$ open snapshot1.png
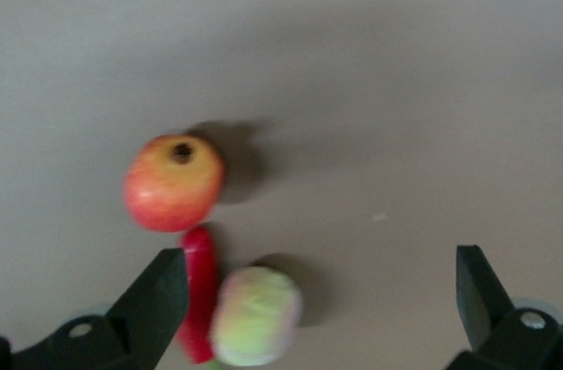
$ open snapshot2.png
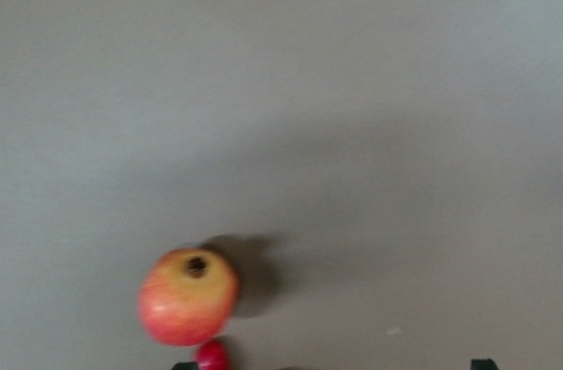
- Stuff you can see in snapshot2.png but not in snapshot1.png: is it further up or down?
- up
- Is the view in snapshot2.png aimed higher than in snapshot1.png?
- yes
